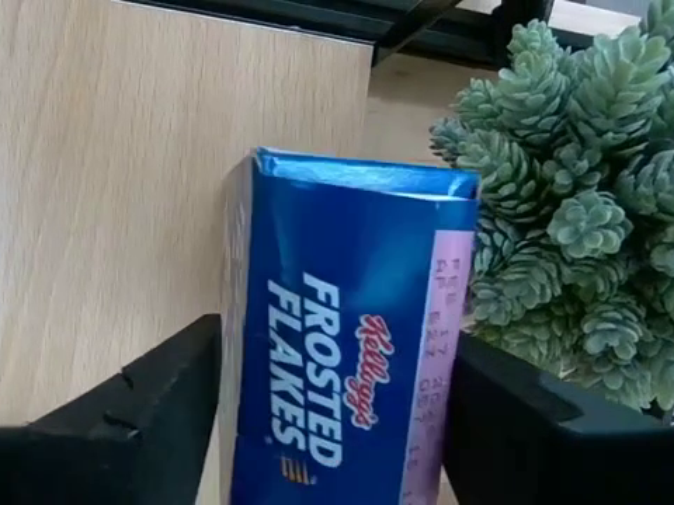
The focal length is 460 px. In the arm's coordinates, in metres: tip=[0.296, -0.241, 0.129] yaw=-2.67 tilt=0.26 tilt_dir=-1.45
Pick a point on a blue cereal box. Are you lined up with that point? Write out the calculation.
Blue cereal box: at (346, 330)
Going straight down, the gripper lands at: (321, 330)
Offset right in the image ≈ -0.003 m
Offset up in the image ≈ 0.011 m
Image right, in the arm's axes = (cos(yaw), sin(yaw)) = (cos(-2.67), sin(-2.67)) = (-0.891, -0.454)
Image up, in the arm's axes = (-sin(yaw), cos(yaw)) = (0.454, -0.891)
Move = offset right * image right + offset up * image up = -0.003 * (-0.891, -0.454) + 0.011 * (0.454, -0.891) = (0.008, -0.008) m
Goal = tip + move = (0.296, -0.241) + (0.008, -0.008) = (0.304, -0.249) m
Distance to move = sqrt(0.008^2 + (-0.008)^2) = 0.011 m
Lined up (within 0.02 m)? 0.011 < 0.02, so yes
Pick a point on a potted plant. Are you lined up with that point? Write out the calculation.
Potted plant: at (584, 197)
Going straight down, the gripper lands at: (321, 330)
Offset right in the image ≈ 0.080 m
Offset up in the image ≈ 0.031 m
Image right, in the arm's axes = (cos(yaw), sin(yaw)) = (cos(-2.67), sin(-2.67)) = (-0.891, -0.454)
Image up, in the arm's axes = (-sin(yaw), cos(yaw)) = (0.454, -0.891)
Move = offset right * image right + offset up * image up = 0.080 * (-0.891, -0.454) + 0.031 * (0.454, -0.891) = (-0.057, -0.064) m
Goal = tip + move = (0.296, -0.241) + (-0.057, -0.064) = (0.239, -0.305) m
Distance to move = sqrt((-0.057)^2 + (-0.064)^2) = 0.086 m
Lined up (within 0.02 m)? 0.086 >= 0.02, so no
